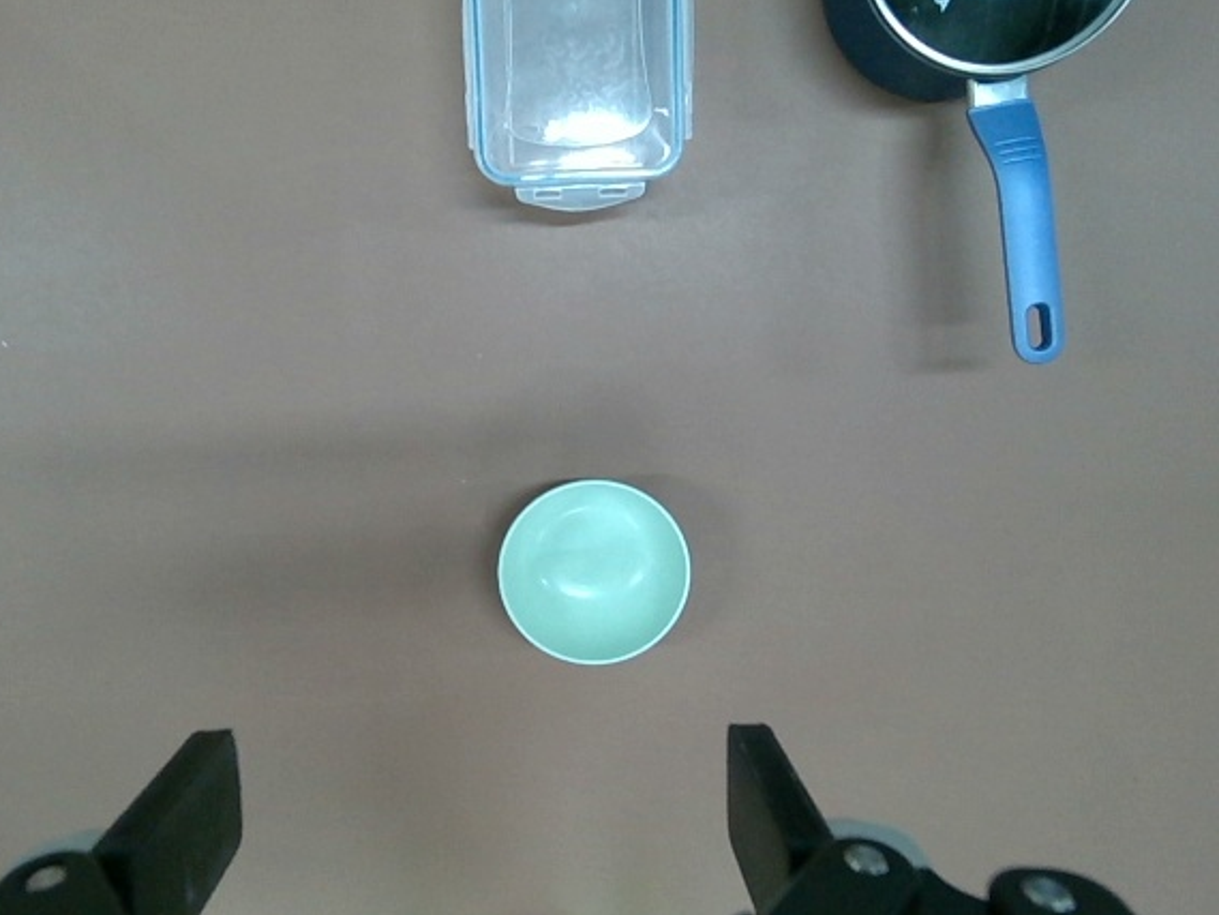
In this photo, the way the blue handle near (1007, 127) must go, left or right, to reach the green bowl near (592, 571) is left.
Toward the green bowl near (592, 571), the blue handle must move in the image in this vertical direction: down.
